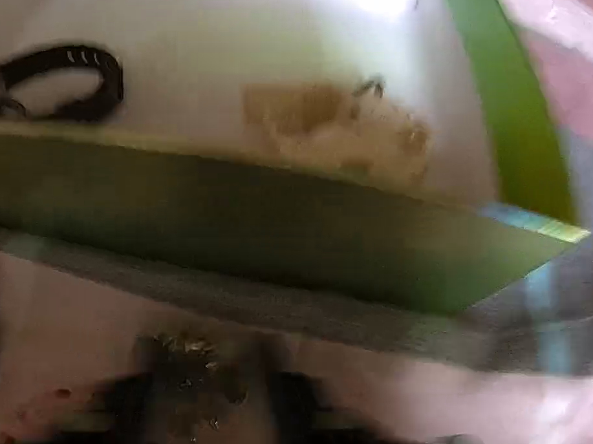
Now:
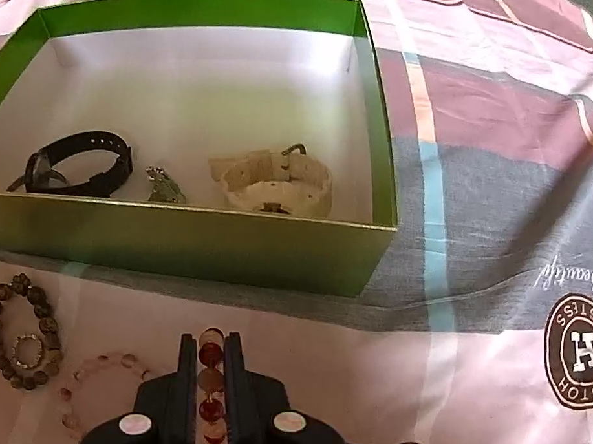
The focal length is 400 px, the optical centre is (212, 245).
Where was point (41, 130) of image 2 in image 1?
[6, 50]
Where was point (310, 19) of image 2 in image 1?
out of view
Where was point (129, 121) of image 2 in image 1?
[127, 39]
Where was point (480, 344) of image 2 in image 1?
[587, 391]
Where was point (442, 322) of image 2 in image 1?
[551, 356]
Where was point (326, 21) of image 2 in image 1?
out of view
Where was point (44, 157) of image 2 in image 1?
out of view
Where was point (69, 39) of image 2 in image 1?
out of view
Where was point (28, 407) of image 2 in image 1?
out of view
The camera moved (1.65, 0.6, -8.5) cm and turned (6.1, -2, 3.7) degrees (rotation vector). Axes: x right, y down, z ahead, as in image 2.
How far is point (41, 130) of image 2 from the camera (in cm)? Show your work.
Same point in image 1: (6, 50)
Lens distortion: too large to triangulate
Depth ≈ 30.0 cm
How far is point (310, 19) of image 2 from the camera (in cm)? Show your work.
Same point in image 1: out of view, so can't triangulate
Depth ≈ 26.1 cm
